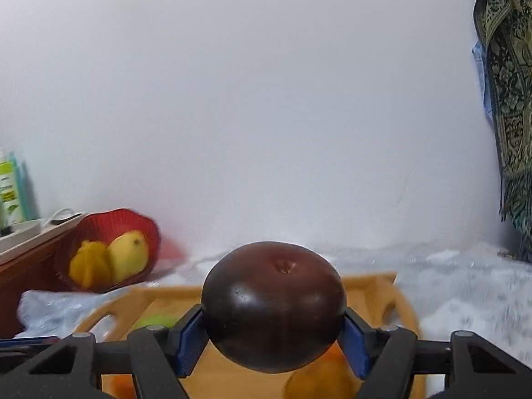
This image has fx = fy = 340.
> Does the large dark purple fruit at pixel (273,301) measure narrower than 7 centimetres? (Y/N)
Y.
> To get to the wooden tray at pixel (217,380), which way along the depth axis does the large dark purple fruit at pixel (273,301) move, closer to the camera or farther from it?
farther
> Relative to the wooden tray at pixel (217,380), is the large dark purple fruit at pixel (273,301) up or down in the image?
up
